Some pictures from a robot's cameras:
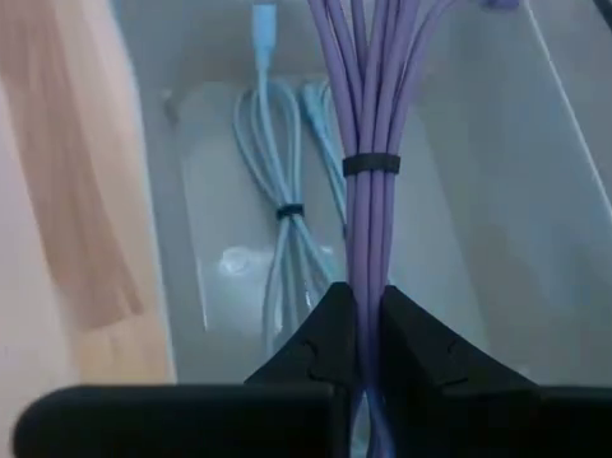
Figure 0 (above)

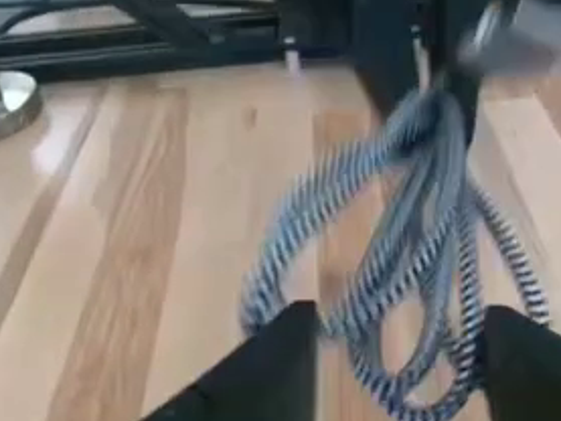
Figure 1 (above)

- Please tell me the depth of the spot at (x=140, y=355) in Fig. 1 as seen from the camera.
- 35.6cm.
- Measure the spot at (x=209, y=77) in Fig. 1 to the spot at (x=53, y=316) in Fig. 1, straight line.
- 29.5cm.
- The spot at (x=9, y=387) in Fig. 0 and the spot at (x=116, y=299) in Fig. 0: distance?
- 4.9cm.
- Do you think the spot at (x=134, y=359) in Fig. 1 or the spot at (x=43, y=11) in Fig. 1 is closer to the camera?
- The spot at (x=134, y=359) in Fig. 1.
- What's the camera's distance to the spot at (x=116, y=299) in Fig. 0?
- 18.0cm.
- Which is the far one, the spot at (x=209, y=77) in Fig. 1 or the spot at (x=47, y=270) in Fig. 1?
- The spot at (x=209, y=77) in Fig. 1.
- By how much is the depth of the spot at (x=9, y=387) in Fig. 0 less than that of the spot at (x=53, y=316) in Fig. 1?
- 22.2cm.
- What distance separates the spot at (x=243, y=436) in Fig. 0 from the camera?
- 3.7cm.
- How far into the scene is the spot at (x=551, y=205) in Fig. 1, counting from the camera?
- 40.4cm.
